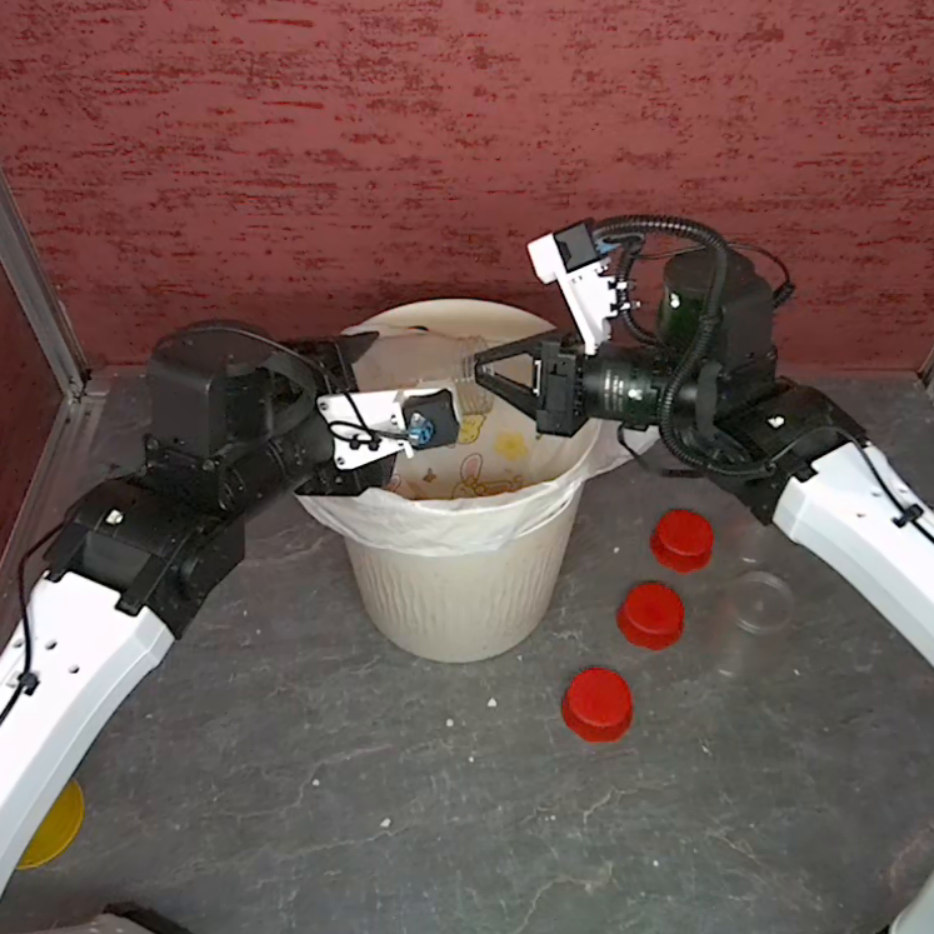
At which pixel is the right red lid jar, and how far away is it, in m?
(724, 615), 1.007 m
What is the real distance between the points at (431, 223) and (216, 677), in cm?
57.1
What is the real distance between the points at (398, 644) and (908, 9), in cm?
82.1
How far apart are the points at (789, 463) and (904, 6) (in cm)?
60.4
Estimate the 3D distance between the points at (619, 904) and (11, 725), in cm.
59.3
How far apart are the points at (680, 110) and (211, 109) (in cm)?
50.0
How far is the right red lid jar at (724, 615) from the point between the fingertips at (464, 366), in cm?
48.5
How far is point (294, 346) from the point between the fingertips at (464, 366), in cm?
14.1
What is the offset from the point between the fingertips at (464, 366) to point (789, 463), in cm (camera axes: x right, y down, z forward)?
19.8, 7.4, -15.6
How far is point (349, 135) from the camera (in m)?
0.99
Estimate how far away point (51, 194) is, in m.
1.06
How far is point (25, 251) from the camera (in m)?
1.10
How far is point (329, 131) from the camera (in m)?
0.98
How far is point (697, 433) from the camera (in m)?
0.59
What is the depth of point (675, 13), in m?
0.88
